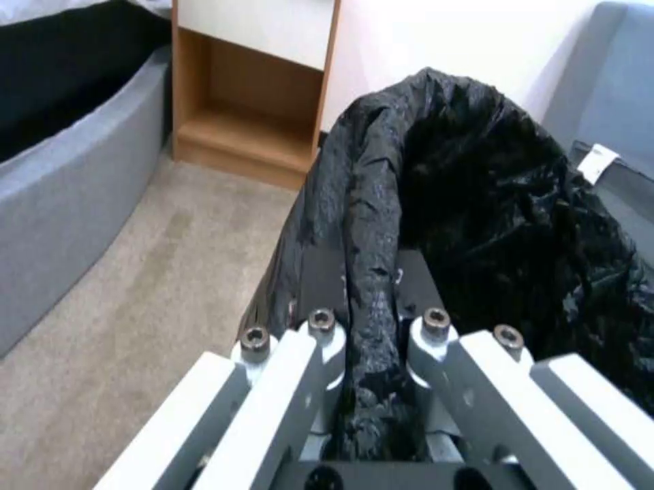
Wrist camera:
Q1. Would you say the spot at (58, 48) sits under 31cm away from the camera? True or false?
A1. False.

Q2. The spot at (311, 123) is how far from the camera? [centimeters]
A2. 118.8cm.

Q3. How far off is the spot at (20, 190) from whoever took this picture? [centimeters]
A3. 44.7cm.

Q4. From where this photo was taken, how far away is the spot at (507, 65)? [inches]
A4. 45.0in.

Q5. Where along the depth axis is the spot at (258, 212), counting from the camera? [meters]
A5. 0.868m.

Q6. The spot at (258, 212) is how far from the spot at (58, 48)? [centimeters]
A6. 45.7cm.

